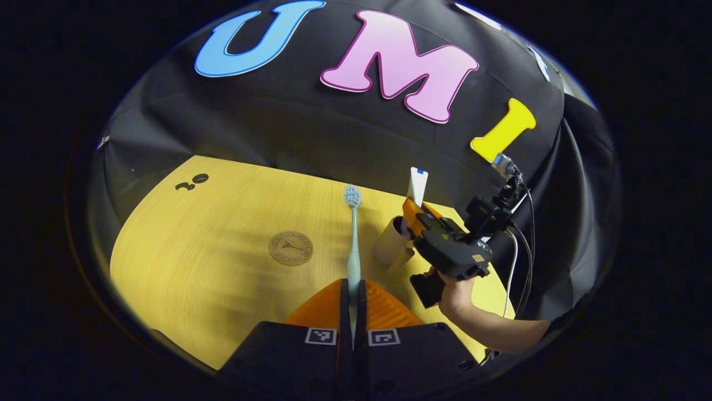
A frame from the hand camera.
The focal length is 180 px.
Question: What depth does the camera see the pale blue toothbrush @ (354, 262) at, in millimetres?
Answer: 137 millimetres

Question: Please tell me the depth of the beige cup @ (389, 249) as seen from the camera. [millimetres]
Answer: 335 millimetres

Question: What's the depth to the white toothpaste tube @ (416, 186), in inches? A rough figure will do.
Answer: 12 inches

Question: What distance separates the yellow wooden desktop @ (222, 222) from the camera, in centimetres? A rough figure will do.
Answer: 30 centimetres

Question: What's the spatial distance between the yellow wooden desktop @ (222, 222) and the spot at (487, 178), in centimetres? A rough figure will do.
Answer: 87 centimetres

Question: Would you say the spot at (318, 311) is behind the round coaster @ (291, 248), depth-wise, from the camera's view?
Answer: No

